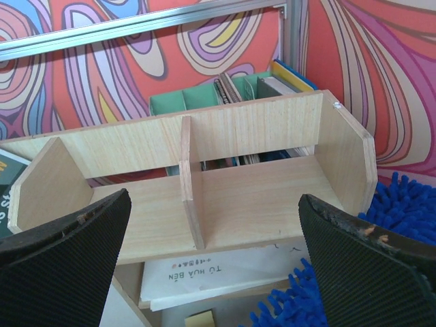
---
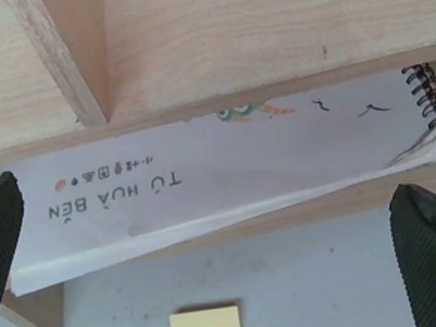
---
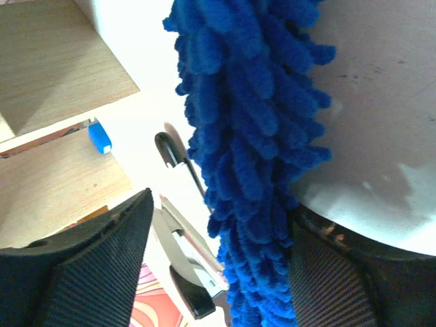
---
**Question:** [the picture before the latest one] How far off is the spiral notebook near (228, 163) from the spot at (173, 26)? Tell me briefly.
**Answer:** My estimate is 0.111m.

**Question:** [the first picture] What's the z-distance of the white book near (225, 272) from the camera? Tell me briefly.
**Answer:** Around 0.419m.

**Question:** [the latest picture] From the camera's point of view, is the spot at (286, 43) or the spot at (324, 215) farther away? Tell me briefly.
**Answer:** The spot at (324, 215) is farther.

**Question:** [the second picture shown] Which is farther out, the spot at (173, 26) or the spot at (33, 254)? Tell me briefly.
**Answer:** The more distant is the spot at (33, 254).

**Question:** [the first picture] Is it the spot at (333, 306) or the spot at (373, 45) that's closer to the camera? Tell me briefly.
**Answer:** The nearer one is the spot at (333, 306).

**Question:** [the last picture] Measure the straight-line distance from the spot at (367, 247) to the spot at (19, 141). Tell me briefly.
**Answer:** Close to 0.250m.

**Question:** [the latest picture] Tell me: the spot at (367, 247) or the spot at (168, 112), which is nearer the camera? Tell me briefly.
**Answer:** The spot at (367, 247) is closer to the camera.

